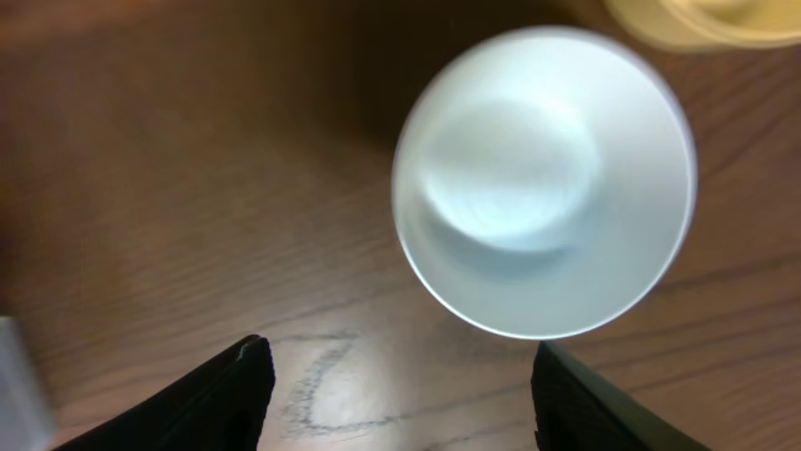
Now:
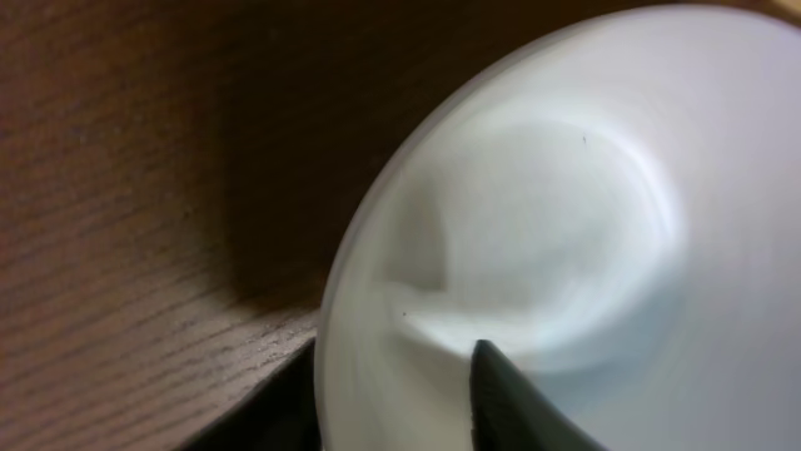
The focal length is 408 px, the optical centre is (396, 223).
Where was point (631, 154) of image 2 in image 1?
[564, 113]
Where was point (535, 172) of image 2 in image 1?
[508, 121]
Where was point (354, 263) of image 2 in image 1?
[407, 169]
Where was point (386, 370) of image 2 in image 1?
[422, 229]
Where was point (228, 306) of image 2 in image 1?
[336, 193]
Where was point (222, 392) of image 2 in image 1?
[327, 246]
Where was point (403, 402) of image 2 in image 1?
[432, 249]
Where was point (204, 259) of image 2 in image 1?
[326, 165]
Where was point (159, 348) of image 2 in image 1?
[297, 216]
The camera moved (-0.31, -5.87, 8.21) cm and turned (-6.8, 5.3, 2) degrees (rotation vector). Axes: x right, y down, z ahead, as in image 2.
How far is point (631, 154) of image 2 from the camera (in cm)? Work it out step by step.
In image 1: (564, 113)
Lens distortion: small
Without the rotation = (564, 113) rotated by (6.8, -5.3, -2) degrees = (522, 58)
Parallax in x = 522 − 631 = -109 px
Pixels from centre = 522 − 396 = 126 px
Depth = (focal length × move right − pixels from centre × move ahead) ÷ parallax = (408 × (-0.31) − 126 × 8.21) ÷ (-109) = (-126.48 − 1034.46) ÷ (-109) = -1160.94 ÷ (-109) = 10.7 cm
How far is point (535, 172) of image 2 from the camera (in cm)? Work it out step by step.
In image 1: (508, 121)
Lens distortion: small
Without the rotation = (508, 121) rotated by (6.8, -5.3, -2) degrees = (467, 67)
Parallax in y = 67 − 172 = -105 px
Pixels from centre = 67 − 223 = -156 px
Depth = (focal length × move down − pixels from centre × move ahead) ÷ parallax = (408 × (-5.87) − (-156) × 8.21) ÷ (-105) = (-2394.96 − (-1280.76)) ÷ (-105) = -1114.2 ÷ (-105) = 10.6 cm
